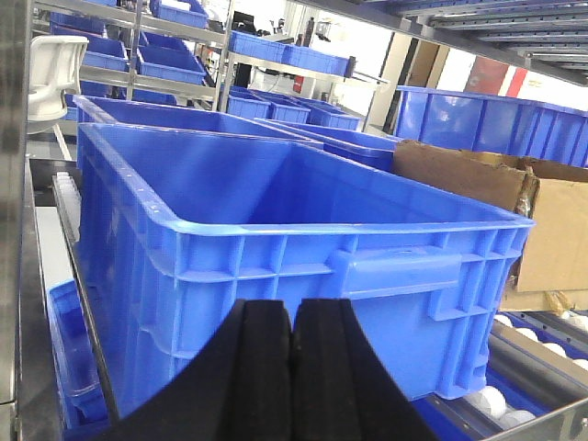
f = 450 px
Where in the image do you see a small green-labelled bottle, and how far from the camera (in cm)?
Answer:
Not in frame.
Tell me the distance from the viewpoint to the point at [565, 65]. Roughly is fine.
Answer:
128 cm.
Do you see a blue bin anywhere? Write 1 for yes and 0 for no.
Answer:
1
